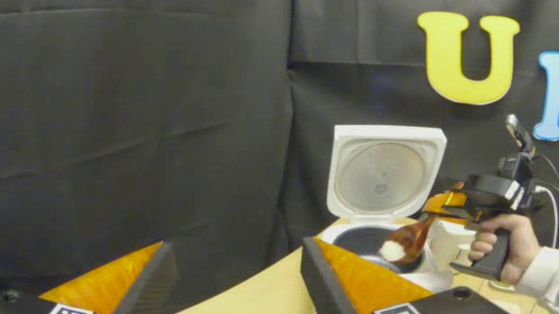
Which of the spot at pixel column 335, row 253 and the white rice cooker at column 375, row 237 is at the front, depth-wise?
The spot at pixel column 335, row 253 is the nearer one.

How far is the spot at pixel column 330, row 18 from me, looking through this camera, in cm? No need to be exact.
The spot at pixel column 330, row 18 sits about 105 cm away.

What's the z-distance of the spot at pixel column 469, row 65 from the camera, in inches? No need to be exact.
The depth is 31 in.

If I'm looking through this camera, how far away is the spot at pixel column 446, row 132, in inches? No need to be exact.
The spot at pixel column 446, row 132 sits about 35 in away.

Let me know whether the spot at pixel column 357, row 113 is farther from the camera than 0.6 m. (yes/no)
Yes.

